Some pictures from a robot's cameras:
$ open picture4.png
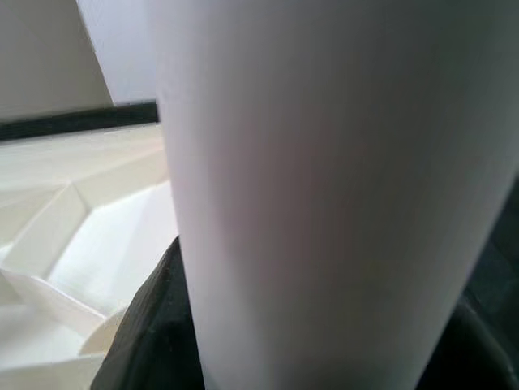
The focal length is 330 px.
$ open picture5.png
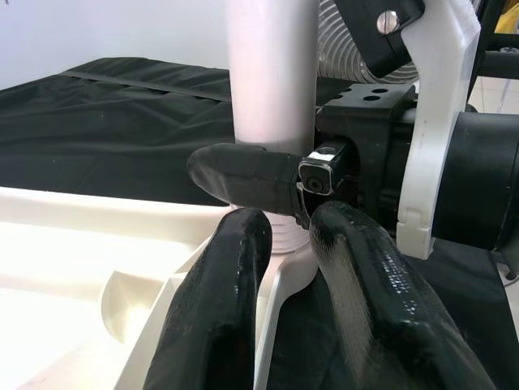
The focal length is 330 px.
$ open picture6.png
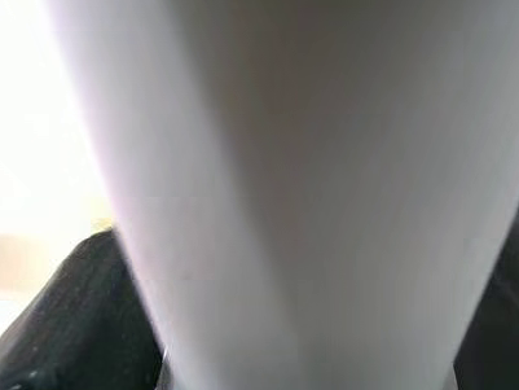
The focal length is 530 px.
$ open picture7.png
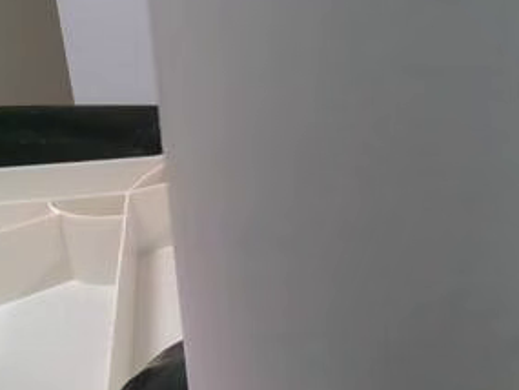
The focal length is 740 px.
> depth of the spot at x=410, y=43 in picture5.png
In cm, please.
around 8.8 cm
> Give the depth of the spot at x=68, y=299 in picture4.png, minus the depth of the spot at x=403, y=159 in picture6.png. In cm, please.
23.3 cm
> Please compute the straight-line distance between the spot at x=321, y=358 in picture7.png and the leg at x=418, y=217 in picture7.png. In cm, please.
around 1.2 cm
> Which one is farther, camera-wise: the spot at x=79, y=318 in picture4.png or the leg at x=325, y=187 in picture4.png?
the spot at x=79, y=318 in picture4.png
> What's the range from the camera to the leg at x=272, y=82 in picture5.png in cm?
around 13.0 cm
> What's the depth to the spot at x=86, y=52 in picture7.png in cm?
around 63.9 cm
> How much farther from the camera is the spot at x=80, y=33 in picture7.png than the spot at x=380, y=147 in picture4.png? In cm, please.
59.1 cm
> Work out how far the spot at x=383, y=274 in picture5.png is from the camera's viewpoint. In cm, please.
around 6.2 cm
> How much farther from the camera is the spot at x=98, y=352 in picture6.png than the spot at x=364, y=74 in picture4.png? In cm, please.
2.2 cm
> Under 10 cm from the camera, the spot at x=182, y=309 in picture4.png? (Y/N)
Y
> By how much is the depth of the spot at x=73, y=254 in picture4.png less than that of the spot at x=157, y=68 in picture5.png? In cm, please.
21.8 cm
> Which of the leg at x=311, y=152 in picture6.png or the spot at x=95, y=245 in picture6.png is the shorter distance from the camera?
the leg at x=311, y=152 in picture6.png
